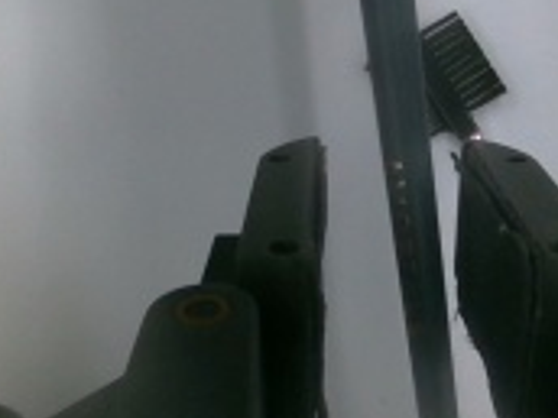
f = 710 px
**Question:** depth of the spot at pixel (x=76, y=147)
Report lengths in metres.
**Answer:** approx. 0.179 metres

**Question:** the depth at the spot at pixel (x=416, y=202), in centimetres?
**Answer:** approx. 8.7 centimetres

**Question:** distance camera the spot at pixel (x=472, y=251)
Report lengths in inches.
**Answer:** approx. 3.8 inches

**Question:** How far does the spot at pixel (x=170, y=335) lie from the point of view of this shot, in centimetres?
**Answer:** approx. 6.8 centimetres

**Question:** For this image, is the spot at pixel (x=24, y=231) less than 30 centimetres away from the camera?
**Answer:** yes

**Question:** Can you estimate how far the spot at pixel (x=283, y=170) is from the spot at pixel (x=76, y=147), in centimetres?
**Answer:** approx. 9.5 centimetres

